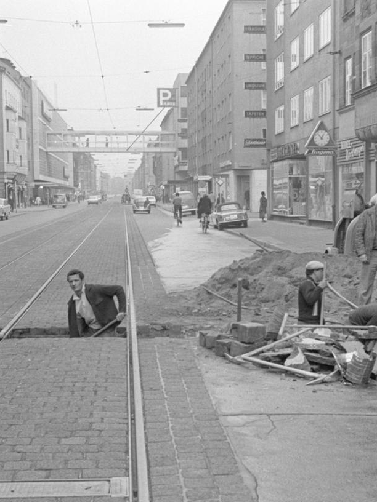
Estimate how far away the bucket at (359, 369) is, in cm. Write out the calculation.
Opposite edges: (345, 368), (373, 368)
Real size: about 25.4 cm
Apparent size = 373 - 345 = 28 px
Focal length: about 820 px
Depth = focal length * real size / apparent size = 820 * 25.4 / 28 = 743.9 cm
